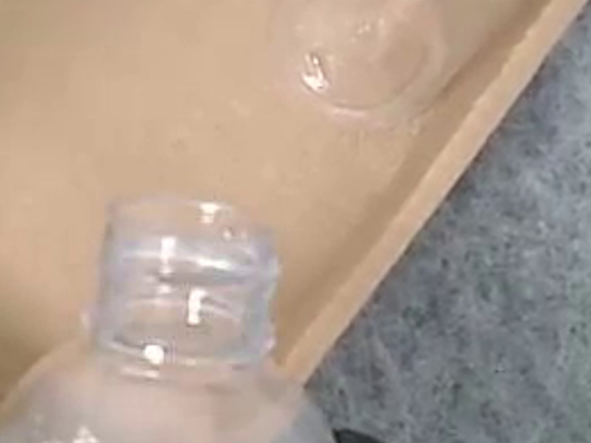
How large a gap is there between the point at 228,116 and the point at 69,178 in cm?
3.7

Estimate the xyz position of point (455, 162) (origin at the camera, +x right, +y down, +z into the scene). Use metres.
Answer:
(0.026, -0.010, 0.173)

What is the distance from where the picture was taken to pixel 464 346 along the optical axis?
0.223 m

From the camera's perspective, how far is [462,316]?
224 millimetres

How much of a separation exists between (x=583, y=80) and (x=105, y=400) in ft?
0.522

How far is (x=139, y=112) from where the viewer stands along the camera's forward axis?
22.1cm

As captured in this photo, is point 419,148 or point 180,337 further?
point 419,148

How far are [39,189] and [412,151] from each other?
79 millimetres

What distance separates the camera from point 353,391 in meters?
0.217

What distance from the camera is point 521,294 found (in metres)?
0.227

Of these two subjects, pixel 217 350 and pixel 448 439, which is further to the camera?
pixel 448 439

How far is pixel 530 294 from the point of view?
227 mm

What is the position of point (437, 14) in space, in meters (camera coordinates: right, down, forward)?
(0.030, -0.044, 0.229)

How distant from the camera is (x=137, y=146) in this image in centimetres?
21.9

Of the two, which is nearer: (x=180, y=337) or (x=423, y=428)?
(x=180, y=337)

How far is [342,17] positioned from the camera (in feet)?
0.754

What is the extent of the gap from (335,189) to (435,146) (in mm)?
38
